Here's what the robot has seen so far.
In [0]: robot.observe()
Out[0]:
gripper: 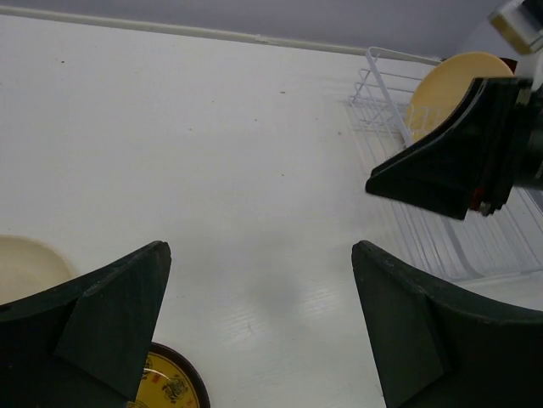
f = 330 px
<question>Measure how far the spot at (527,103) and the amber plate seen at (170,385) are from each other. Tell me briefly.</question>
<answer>approx 14.6 inches</answer>
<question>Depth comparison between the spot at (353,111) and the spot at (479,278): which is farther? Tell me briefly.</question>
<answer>The spot at (353,111) is deeper.</answer>
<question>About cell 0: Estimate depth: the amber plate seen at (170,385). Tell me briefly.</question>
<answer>Approximately 12.6 inches.</answer>
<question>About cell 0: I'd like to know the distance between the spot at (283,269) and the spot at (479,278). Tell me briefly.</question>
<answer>It's about 13.4 inches.</answer>
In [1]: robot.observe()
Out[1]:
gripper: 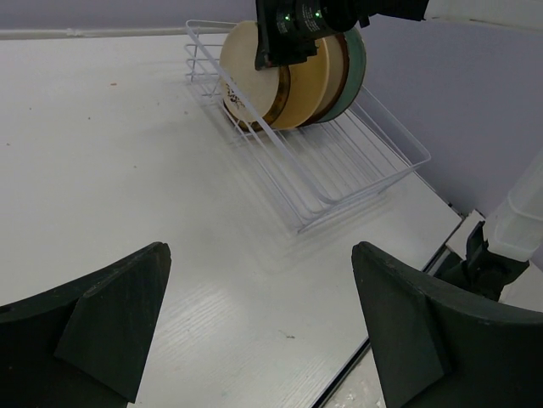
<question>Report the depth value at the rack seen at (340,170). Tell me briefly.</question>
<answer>It's 26.2 inches away.</answer>
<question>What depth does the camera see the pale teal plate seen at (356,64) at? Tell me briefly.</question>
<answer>Roughly 22.5 inches from the viewpoint.</answer>
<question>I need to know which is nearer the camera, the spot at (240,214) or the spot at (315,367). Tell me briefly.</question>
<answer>The spot at (315,367) is nearer the lens.</answer>
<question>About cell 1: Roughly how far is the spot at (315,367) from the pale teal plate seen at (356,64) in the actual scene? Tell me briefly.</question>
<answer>Close to 19.0 inches.</answer>
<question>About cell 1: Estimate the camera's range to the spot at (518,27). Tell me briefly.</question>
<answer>Looks like 12.1 inches.</answer>
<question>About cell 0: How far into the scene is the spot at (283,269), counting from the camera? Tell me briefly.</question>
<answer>About 16.8 inches.</answer>
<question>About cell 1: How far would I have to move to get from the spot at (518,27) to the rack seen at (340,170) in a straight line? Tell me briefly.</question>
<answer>My estimate is 15.1 inches.</answer>
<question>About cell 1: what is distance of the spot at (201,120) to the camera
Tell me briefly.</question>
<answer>About 23.2 inches.</answer>
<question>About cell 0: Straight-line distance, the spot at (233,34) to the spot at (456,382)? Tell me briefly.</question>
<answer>Around 27.2 inches, point to point.</answer>
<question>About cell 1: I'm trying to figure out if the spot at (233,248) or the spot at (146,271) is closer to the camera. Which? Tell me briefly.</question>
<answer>Pretty sure it's the spot at (146,271).</answer>
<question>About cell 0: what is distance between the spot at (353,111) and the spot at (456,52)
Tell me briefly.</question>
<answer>roughly 19.3 inches</answer>
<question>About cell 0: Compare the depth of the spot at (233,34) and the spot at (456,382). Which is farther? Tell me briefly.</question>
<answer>That would be the spot at (233,34).</answer>
